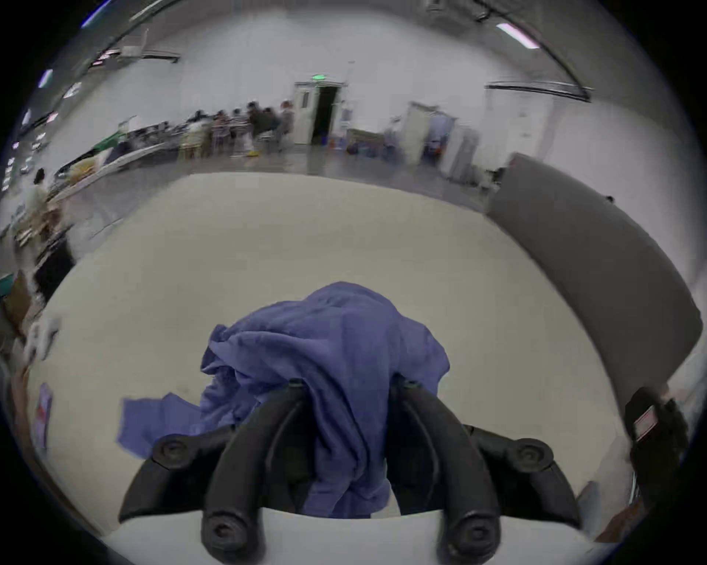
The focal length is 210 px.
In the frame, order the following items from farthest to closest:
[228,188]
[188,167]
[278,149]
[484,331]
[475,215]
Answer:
[278,149], [188,167], [475,215], [228,188], [484,331]

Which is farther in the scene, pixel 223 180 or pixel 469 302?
pixel 223 180

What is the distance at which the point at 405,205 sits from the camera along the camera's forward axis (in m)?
0.920

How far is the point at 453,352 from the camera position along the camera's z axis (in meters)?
0.361

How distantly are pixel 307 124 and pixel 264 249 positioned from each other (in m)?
6.913

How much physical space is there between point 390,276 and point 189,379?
455 millimetres

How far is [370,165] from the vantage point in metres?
4.500

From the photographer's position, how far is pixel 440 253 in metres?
0.632

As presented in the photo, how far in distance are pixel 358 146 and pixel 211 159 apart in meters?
3.967

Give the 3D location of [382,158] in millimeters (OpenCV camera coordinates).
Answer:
(856, -3675, 5488)

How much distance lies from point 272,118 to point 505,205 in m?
4.752

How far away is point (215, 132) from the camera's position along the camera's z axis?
3.332 meters

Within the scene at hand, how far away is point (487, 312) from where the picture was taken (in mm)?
465

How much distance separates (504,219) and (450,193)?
3662 millimetres

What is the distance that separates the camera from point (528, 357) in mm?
372

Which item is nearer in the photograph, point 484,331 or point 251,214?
point 484,331

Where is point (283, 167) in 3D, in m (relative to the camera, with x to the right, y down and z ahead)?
(-1.201, -1.976, 3.138)

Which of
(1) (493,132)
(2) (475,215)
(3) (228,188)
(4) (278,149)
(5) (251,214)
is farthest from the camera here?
(1) (493,132)

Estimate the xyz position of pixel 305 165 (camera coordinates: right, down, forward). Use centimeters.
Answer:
(-89.0, -219.0, 346.0)

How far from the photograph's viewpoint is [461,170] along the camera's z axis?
5.500 m

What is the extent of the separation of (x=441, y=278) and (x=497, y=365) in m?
0.269

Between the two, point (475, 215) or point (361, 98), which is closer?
point (475, 215)

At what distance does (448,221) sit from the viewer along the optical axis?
0.898 metres
